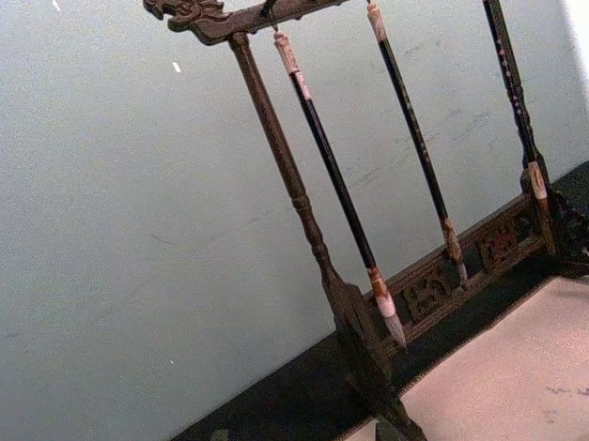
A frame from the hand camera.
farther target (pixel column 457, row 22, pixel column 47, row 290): Pixel column 457, row 22.
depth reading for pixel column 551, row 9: 52 centimeters.
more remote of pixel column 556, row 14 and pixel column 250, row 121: Pixel column 556, row 14.
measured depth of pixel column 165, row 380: 41 centimeters.
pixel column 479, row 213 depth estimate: 53 centimeters.
